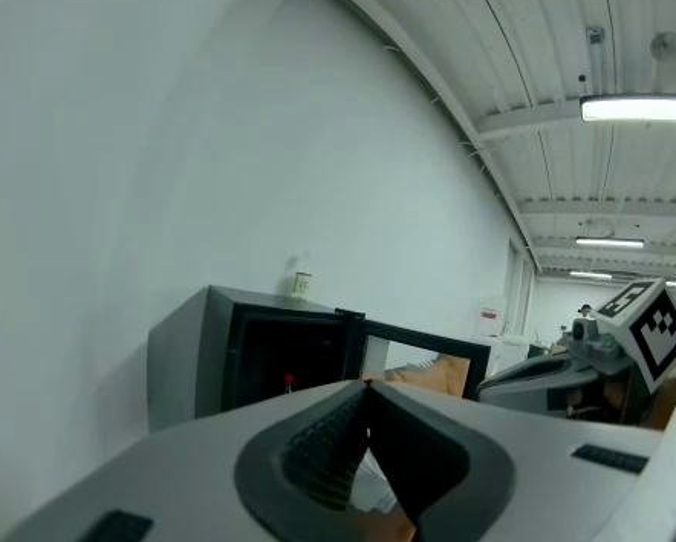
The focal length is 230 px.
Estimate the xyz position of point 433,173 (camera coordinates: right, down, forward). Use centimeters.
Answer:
(71.7, -74.7, 158.8)

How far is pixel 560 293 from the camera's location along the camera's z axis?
4.19 metres

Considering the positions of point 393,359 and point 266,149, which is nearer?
point 393,359

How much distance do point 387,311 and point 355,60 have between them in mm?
1506

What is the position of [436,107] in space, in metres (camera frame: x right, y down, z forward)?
(0.801, -1.383, 1.595)

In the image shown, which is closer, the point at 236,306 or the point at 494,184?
the point at 236,306

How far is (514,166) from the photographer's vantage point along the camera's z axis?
214.6cm

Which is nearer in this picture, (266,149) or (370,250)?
(266,149)

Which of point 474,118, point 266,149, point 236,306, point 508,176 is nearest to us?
point 236,306

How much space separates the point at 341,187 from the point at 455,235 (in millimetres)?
1278

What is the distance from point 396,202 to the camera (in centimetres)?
134.3

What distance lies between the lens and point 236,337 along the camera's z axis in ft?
1.63

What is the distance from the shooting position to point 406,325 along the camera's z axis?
149.4cm

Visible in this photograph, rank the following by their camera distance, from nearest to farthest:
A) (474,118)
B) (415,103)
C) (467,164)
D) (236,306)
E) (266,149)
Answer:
1. (236,306)
2. (266,149)
3. (415,103)
4. (474,118)
5. (467,164)

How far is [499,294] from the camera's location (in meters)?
2.93

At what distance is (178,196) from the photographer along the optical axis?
659mm

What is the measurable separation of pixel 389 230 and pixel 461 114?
4.310 ft

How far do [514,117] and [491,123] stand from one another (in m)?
0.22

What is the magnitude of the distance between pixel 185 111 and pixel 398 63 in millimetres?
1468

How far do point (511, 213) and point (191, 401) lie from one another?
175.67 inches

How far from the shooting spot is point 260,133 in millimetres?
813

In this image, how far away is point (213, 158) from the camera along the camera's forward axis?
71.5 cm

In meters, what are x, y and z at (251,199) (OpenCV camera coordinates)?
(-0.325, -0.264, 0.827)
